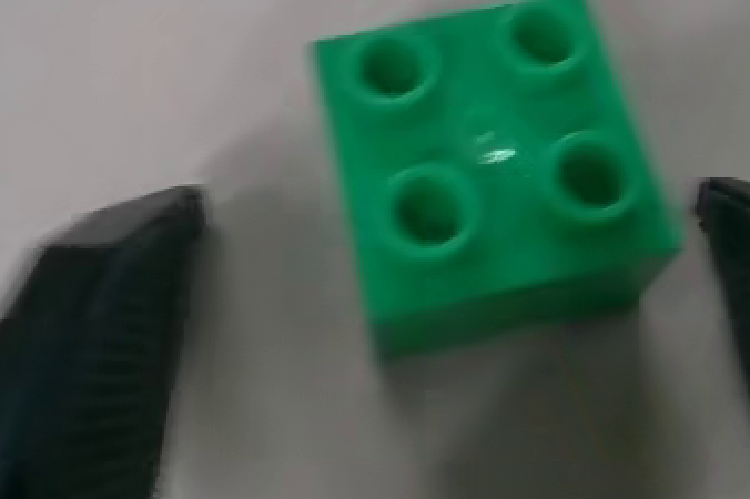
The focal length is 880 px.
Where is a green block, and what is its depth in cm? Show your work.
Position in the image: (507, 207)
Edge pixels: (470, 12), (534, 323)
Span in the image = sqrt((534 - 470)^2 + (323 - 12)^2) = 318 px
Physical span: about 3.5 cm
Depth = focal length * physical span / span in the image = 880 * 3.5 / 318 = 9.7 cm
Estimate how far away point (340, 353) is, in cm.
10.3
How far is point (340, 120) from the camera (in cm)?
9.3
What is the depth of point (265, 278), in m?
0.106
